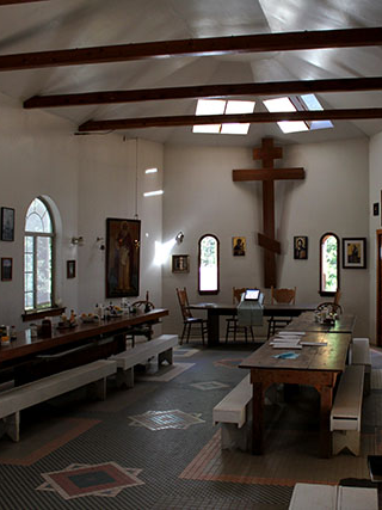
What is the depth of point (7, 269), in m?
8.73
